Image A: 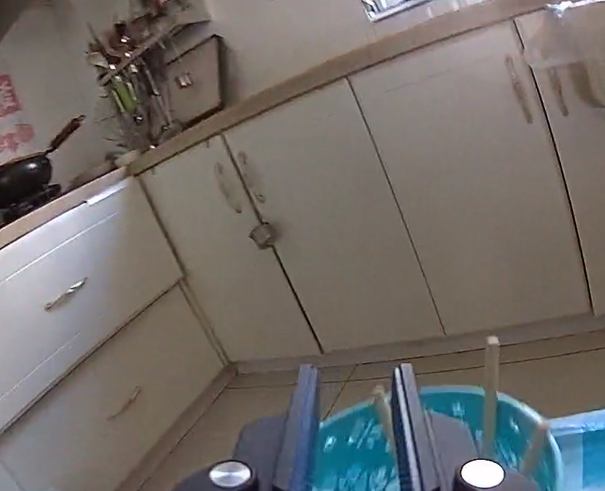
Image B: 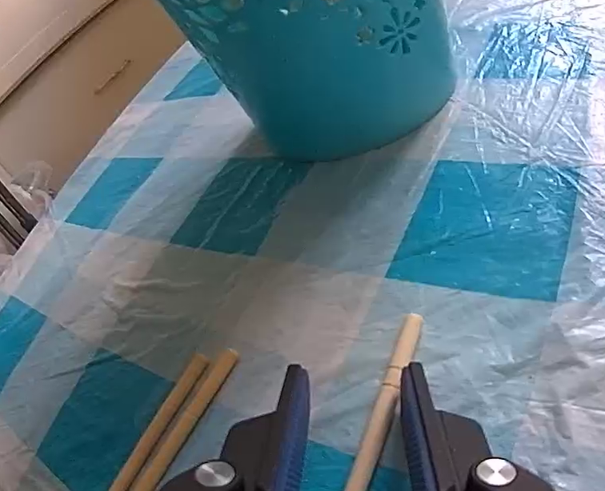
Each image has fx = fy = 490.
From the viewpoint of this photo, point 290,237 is 19.1 centimeters away.
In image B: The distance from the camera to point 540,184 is 15.6 centimeters.
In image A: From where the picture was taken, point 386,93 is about 99.9 centimeters away.
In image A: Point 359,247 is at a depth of 119.0 centimeters.
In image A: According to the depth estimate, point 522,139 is 90.5 centimeters from the camera.
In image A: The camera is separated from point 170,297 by 145.0 centimeters.
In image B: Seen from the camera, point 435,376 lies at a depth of 13.0 centimeters.
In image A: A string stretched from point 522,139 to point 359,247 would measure 46.9 centimeters.
